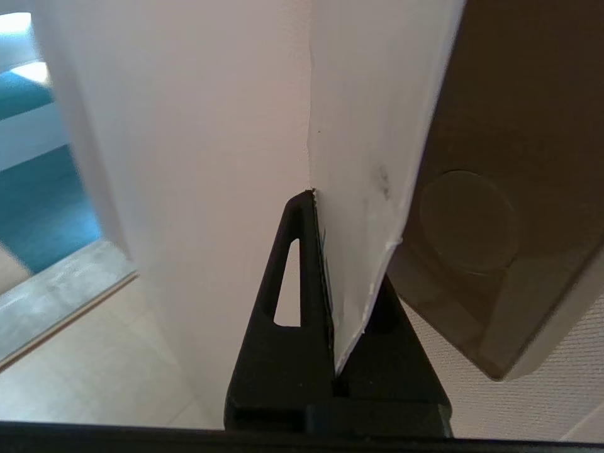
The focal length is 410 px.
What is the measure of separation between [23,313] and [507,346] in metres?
1.39

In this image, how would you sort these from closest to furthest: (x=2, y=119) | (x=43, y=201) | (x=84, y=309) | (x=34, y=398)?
(x=34, y=398) → (x=84, y=309) → (x=43, y=201) → (x=2, y=119)

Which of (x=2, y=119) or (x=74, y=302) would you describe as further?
(x=2, y=119)

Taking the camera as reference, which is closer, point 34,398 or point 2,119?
point 34,398

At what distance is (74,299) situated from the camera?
1.22m

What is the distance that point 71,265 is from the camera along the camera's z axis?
133.1 centimetres

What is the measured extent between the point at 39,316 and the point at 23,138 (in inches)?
49.23

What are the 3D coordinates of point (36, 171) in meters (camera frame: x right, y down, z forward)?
(-1.197, -0.247, 1.760)

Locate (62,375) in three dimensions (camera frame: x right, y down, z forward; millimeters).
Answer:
(-640, 398, 1045)

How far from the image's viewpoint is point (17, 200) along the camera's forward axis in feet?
5.25

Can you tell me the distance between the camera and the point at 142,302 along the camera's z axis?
1236 mm

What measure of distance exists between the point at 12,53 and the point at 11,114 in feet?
3.08

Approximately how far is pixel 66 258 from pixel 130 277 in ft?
0.85

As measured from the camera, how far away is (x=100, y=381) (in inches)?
40.82

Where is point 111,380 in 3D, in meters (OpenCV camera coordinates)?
(-0.503, 0.407, 1.038)

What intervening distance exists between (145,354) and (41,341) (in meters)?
0.31

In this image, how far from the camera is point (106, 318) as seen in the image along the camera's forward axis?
1185mm

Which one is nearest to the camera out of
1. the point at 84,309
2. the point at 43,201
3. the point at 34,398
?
the point at 34,398

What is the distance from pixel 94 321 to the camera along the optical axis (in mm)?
1175

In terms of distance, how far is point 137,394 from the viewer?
1.01 m

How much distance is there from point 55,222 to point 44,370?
0.65 m

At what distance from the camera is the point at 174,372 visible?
1061mm
